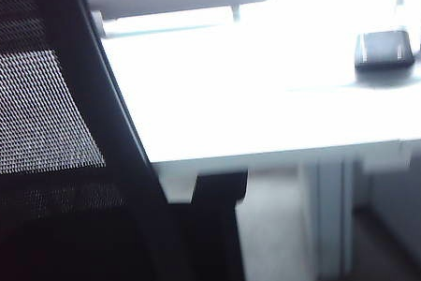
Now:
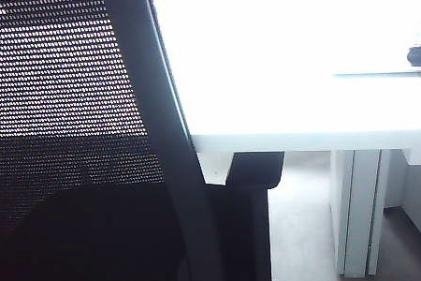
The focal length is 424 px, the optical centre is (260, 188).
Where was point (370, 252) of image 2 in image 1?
[343, 253]
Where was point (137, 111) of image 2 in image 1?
[91, 141]
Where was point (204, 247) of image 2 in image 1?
[173, 268]
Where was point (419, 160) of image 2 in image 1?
[374, 168]
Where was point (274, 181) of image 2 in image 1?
[240, 194]
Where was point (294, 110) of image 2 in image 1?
[250, 126]
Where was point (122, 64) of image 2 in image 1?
[69, 94]
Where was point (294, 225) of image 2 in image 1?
[268, 233]
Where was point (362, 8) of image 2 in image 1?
[312, 19]
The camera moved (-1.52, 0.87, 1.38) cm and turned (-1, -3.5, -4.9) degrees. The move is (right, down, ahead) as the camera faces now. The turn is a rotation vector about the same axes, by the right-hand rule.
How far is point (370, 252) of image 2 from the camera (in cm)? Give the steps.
Match in image 1: (343, 253)
Lens distortion: small
Corrected for the turn = (343, 253) rotated by (1, 3.5, 4.9) degrees = (364, 254)
Disparity in x = 364 - 370 = -6 px, too small to triangulate
Estimated depth ~ 141.8 cm
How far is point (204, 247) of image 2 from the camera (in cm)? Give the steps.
Match in image 1: (173, 268)
Lens distortion: small
Corrected for the turn = (173, 268) rotated by (1, 3.5, 4.9) degrees = (194, 253)
Disparity in x = 194 - 204 = -10 px
Pixels from centre = 194 - 260 = -66 px
Depth = (focal length * move right - pixels from centre * move ahead) / disparity = (424 * (-1.52) - (-66) * 1.38) / (-10) = (-644.48 - (-91.08)) / (-10) = -553.4 / (-10) = 55.3 cm
